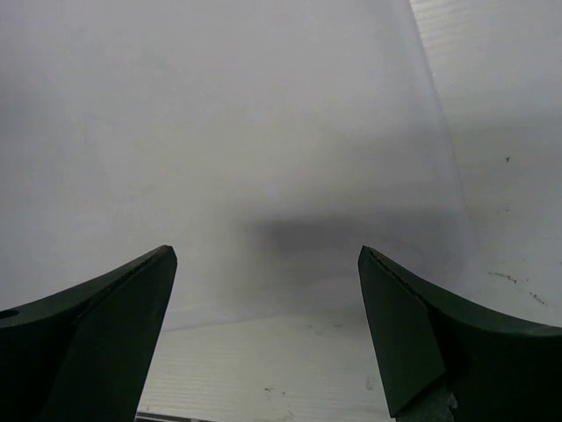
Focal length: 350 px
1. What's the camera's distance to the point at [122, 316]? Answer in a sentence.
The point at [122, 316] sits 10 centimetres from the camera.
2. distance from camera to the point at [454, 13]? Answer in a sentence.
From where the picture was taken, the point at [454, 13] is about 15 centimetres away.
3. What's the camera's distance to the point at [493, 351]? Answer in a sentence.
Looking through the camera, the point at [493, 351] is about 6 centimetres away.
4. Depth estimate for the point at [450, 94], please. Answer in a sentence.
The distance from the camera to the point at [450, 94] is 17 centimetres.
5. What is the depth value of the point at [113, 353]? Answer in a sentence.
The point at [113, 353] appears at a camera distance of 10 centimetres.
